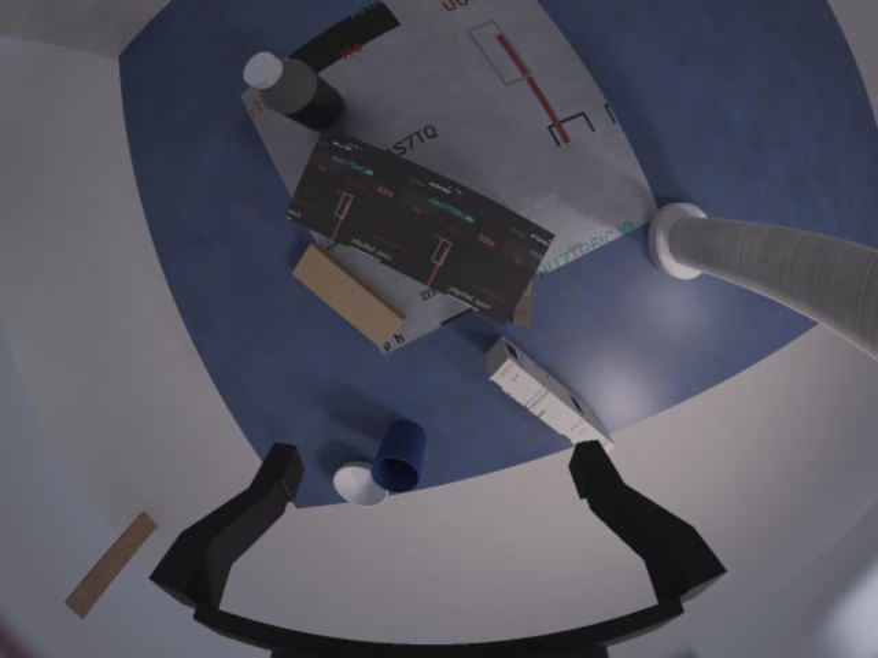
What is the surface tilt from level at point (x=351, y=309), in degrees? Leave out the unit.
0
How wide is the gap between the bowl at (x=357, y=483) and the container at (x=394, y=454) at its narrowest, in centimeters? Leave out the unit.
3.0
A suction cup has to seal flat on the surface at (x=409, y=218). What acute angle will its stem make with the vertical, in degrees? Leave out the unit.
0
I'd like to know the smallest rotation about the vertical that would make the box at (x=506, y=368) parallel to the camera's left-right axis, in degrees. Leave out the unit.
38
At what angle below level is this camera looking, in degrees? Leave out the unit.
72
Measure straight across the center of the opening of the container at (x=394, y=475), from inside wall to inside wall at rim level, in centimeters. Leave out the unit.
5.5
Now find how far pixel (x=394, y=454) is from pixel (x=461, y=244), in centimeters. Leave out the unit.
24.2
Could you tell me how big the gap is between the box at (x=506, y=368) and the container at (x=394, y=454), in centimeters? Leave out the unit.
12.9
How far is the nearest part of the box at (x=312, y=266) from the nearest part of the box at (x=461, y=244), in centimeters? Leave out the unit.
3.8
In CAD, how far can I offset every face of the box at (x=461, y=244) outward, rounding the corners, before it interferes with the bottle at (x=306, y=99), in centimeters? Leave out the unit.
4.8
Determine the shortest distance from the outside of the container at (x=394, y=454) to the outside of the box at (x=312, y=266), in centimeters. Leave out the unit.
10.8
